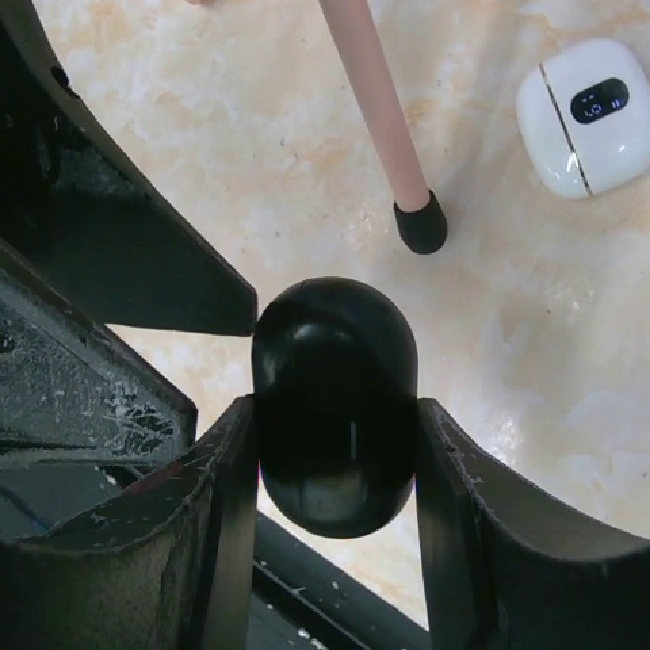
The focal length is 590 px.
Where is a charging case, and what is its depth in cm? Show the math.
Location: (591, 127)
Opposite edges: (560, 53), (617, 185)
Span in pixels = sqrt((617 - 560)**2 + (185 - 53)**2) = 144 px
True span ~ 5.2 cm
Depth = focal length * true span / span in pixels = 590 * 5.2 / 144 = 21.3 cm
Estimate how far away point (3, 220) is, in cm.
15.0
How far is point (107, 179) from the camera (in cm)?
14.6
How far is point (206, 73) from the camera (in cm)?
31.7
